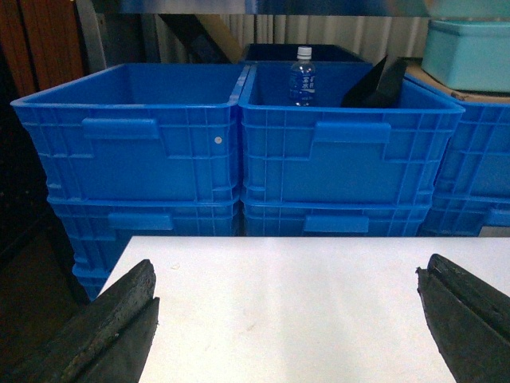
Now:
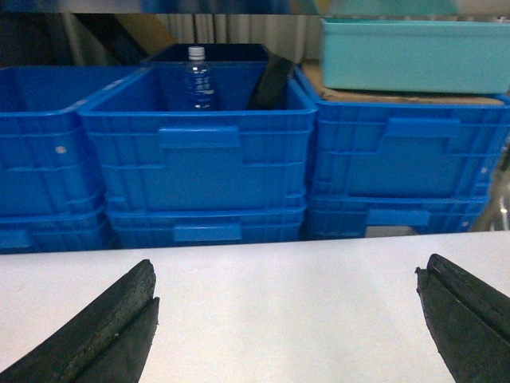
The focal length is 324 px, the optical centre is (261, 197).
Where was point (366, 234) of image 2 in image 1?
[479, 234]
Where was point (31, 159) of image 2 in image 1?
[191, 148]
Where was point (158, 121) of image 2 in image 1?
[314, 116]
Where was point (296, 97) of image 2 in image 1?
[428, 97]
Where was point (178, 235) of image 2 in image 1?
[307, 226]
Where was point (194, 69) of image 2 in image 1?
[301, 68]
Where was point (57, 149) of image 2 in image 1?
[216, 139]
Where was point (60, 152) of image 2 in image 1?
[218, 142]
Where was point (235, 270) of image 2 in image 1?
[371, 261]
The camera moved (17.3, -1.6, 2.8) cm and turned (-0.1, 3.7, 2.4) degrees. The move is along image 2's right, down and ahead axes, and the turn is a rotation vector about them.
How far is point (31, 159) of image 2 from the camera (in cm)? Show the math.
Match in image 1: (191, 148)
Lens distortion: small
With the camera's turn undone = (191, 148) rotated by (0.1, -3.7, -2.4) degrees = (167, 150)
Disparity in x = 167 - 31 = 136 px
Pixels from centre = 167 - 261 = -94 px
Depth = (focal length * move right - pixels from centre * move ahead) / disparity = (324 * 17.3 - (-94) * 2.8) / 136 = (5605.2 - (-263.2)) / 136 = 5868.4 / 136 = 43.1 cm
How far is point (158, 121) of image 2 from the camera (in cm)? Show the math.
Match in image 1: (314, 116)
Lens distortion: small
With the camera's turn undone = (314, 116) rotated by (0.1, -3.7, -2.4) degrees = (289, 114)
Disparity in x = 289 - 158 = 131 px
Pixels from centre = 289 - 261 = 28 px
Depth = (focal length * move right - pixels from centre * move ahead) / disparity = (324 * 17.3 - 28 * 2.8) / 131 = (5605.2 - 78.4) / 131 = 5526.8 / 131 = 42.2 cm
